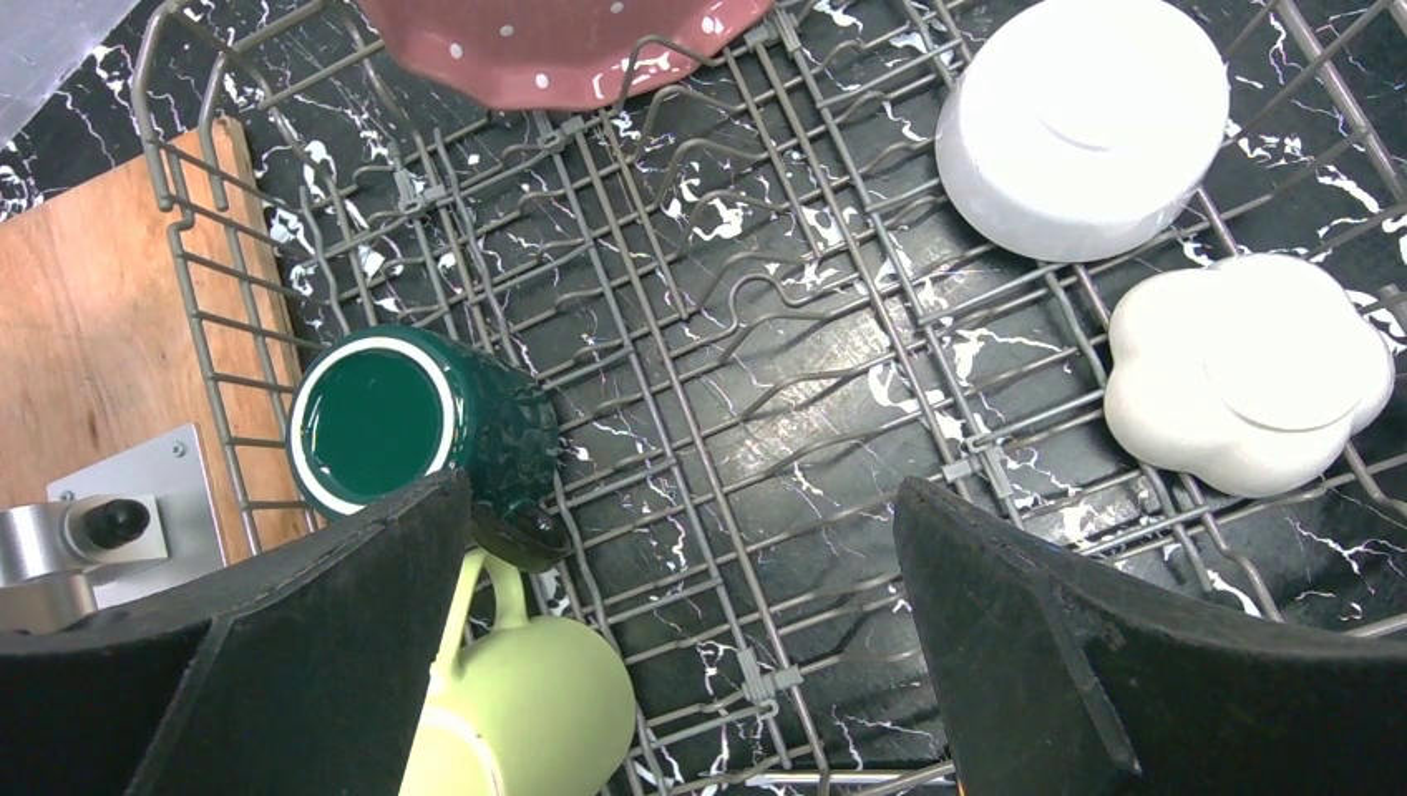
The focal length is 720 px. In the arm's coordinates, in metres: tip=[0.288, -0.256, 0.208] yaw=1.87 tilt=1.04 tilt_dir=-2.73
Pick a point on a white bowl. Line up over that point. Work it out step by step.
White bowl: at (1082, 123)
Spot straight below the gripper: (760, 505)
Error right in the image ≈ 0.128 m
Error up in the image ≈ 0.139 m
Image right, in the arm's axes = (cos(yaw), sin(yaw)) = (cos(1.87), sin(1.87)) = (-0.295, 0.956)
Image up, in the arm's axes = (-sin(yaw), cos(yaw)) = (-0.956, -0.295)
Move = error right × image right + error up × image up = 0.128 × (-0.295, 0.956) + 0.139 × (-0.956, -0.295) = (-0.171, 0.081) m
Goal = tip + move = (0.288, -0.256) + (-0.171, 0.081) = (0.117, -0.175) m
Distance to move = √((-0.171)² + 0.081²) = 0.189 m
Lined up before moving (within 0.02 m)? 0.189 ≥ 0.02, so no
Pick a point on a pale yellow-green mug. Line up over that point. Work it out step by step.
Pale yellow-green mug: at (525, 728)
Spot straight below the gripper: (760, 505)
Error right in the image ≈ -0.074 m
Error up in the image ≈ -0.079 m
Image right, in the arm's axes = (cos(yaw), sin(yaw)) = (cos(1.87), sin(1.87)) = (-0.295, 0.956)
Image up, in the arm's axes = (-sin(yaw), cos(yaw)) = (-0.956, -0.295)
Move = error right × image right + error up × image up = -0.074 × (-0.295, 0.956) + (-0.079) × (-0.956, -0.295) = (0.097, -0.047) m
Goal = tip + move = (0.288, -0.256) + (0.097, -0.047) = (0.385, -0.303) m
Distance to move = √(0.097² + (-0.047)²) = 0.108 m
Lined up before moving (within 0.02 m)? 0.108 ≥ 0.02, so no
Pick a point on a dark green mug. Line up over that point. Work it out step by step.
Dark green mug: at (412, 407)
Spot straight below the gripper: (760, 505)
Error right in the image ≈ -0.123 m
Error up in the image ≈ 0.035 m
Image right, in the arm's axes = (cos(yaw), sin(yaw)) = (cos(1.87), sin(1.87)) = (-0.295, 0.956)
Image up, in the arm's axes = (-sin(yaw), cos(yaw)) = (-0.956, -0.295)
Move = error right × image right + error up × image up = -0.123 × (-0.295, 0.956) + 0.035 × (-0.956, -0.295) = (0.003, -0.128) m
Goal = tip + move = (0.288, -0.256) + (0.003, -0.128) = (0.291, -0.384) m
Distance to move = √(0.003² + (-0.128)²) = 0.128 m
Lined up before moving (within 0.02 m)? 0.128 ≥ 0.02, so no
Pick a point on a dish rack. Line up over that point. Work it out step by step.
Dish rack: at (701, 247)
Spot straight below the gripper: (760, 505)
Error right in the image ≈ -0.028 m
Error up in the image ≈ 0.126 m
Image right, in the arm's axes = (cos(yaw), sin(yaw)) = (cos(1.87), sin(1.87)) = (-0.295, 0.956)
Image up, in the arm's axes = (-sin(yaw), cos(yaw)) = (-0.956, -0.295)
Move = error right × image right + error up × image up = -0.028 × (-0.295, 0.956) + 0.126 × (-0.956, -0.295) = (-0.112, -0.064) m
Goal = tip + move = (0.288, -0.256) + (-0.112, -0.064) = (0.176, -0.320) m
Distance to move = √((-0.112)² + (-0.064)²) = 0.129 m
Lined up before moving (within 0.02 m)? 0.129 ≥ 0.02, so no
